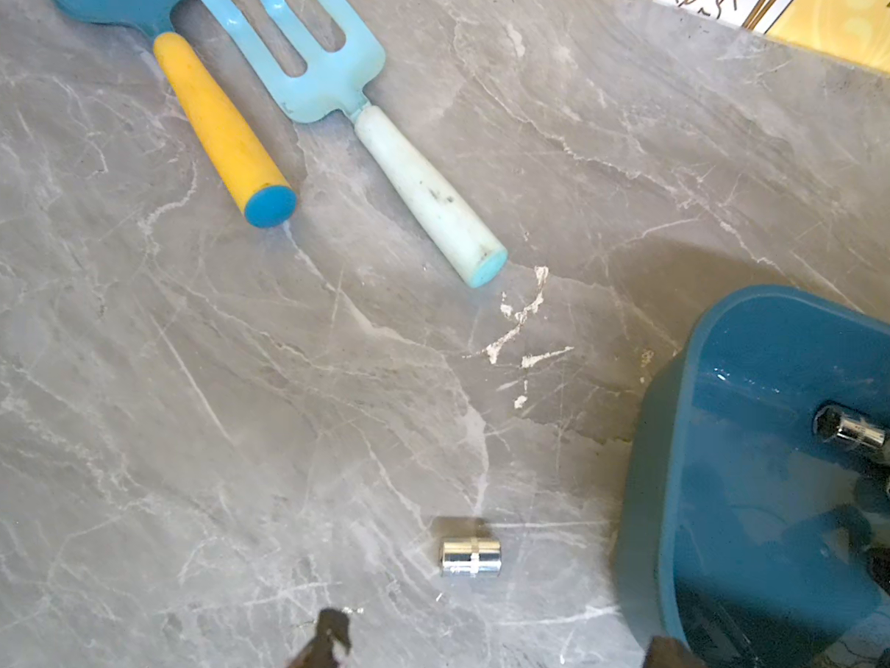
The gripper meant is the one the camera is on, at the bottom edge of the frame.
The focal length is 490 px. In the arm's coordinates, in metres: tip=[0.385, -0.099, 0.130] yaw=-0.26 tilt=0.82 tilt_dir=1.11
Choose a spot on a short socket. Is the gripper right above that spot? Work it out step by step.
Short socket: pixel (470, 556)
Spot straight below the gripper: (426, 614)
Offset right in the picture ~ 0.016 m
Offset up in the picture ~ 0.021 m
Picture right, in the arm's axes = (cos(yaw), sin(yaw)) = (cos(-0.26), sin(-0.26)) = (0.966, -0.257)
Picture up, in the arm's axes = (-sin(yaw), cos(yaw)) = (0.257, 0.966)
Move = offset right * picture right + offset up * picture up = 0.016 * (0.966, -0.257) + 0.021 * (0.257, 0.966) = (0.021, 0.016) m
Target = tip + move = (0.385, -0.099) + (0.021, 0.016) = (0.406, -0.083) m
Length of the move = sqrt(0.021**2 + 0.016**2) = 0.026 m
Lined up (within 0.02 m)? 0.026 >= 0.02, so no
